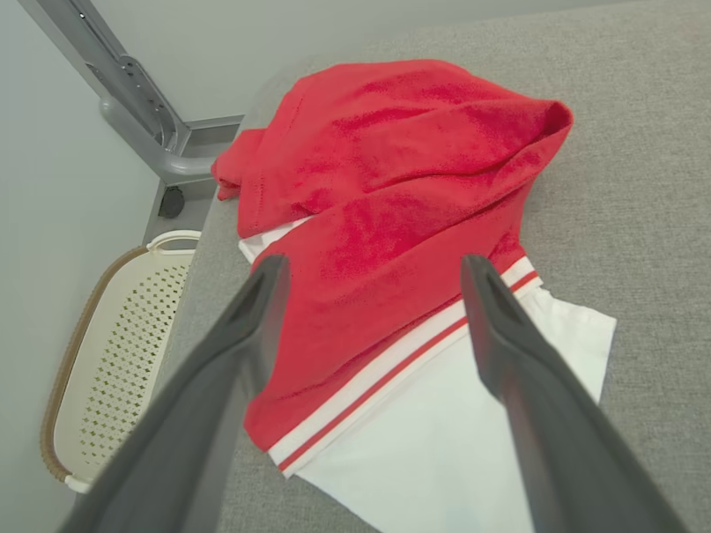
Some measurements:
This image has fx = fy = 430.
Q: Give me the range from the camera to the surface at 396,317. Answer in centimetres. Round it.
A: 22 centimetres
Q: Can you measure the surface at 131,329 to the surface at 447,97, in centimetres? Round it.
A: 55 centimetres
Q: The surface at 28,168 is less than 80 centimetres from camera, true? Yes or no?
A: yes
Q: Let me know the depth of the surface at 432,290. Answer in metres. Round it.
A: 0.22 metres
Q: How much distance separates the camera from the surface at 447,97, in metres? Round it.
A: 0.26 metres
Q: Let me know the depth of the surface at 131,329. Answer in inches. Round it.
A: 24 inches
